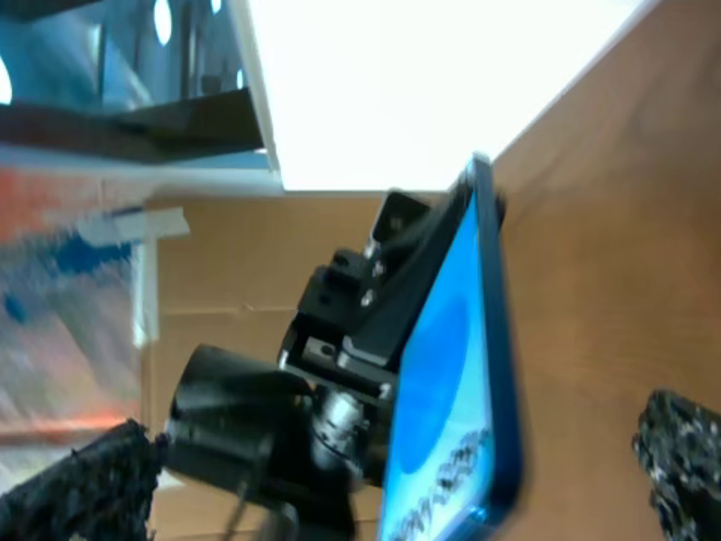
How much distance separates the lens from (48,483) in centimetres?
7.1

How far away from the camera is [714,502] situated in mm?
68

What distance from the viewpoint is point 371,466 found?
254 millimetres

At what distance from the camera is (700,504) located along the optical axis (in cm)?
6.7

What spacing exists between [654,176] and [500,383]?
15.77 inches

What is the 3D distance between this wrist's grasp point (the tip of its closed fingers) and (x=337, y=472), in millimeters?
182

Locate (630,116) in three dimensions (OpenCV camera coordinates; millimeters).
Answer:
(253, -144, 445)

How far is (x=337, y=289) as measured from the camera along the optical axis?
0.233 metres

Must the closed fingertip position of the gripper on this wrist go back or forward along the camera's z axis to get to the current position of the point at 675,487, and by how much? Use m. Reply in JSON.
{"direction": "back", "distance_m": 0.022}

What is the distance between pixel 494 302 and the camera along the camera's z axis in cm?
12.2

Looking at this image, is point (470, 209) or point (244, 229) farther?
point (244, 229)

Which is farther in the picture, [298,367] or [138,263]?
[138,263]

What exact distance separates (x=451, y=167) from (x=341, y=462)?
2.176 ft

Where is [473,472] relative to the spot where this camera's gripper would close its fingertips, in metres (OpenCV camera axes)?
(0.019, 0.004, -0.003)

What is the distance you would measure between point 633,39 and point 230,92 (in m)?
0.478

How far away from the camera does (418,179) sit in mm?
900

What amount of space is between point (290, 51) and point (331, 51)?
44 millimetres

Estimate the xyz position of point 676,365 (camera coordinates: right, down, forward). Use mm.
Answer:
(263, 79, 393)

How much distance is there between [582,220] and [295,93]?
0.372 meters

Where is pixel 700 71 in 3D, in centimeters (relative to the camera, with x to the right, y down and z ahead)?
(26.2, -15.3, 36.1)

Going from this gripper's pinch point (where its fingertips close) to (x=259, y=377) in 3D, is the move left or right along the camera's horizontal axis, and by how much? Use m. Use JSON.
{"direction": "left", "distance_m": 0.058}

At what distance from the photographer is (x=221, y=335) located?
34.70 inches

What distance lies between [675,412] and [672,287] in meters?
0.377

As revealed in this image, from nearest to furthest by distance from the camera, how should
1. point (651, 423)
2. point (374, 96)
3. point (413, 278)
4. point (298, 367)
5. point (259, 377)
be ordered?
1. point (651, 423)
2. point (413, 278)
3. point (298, 367)
4. point (259, 377)
5. point (374, 96)

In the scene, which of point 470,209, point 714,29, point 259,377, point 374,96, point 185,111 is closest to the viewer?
point 470,209

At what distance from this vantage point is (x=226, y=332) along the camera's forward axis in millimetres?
884

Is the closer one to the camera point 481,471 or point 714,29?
point 481,471
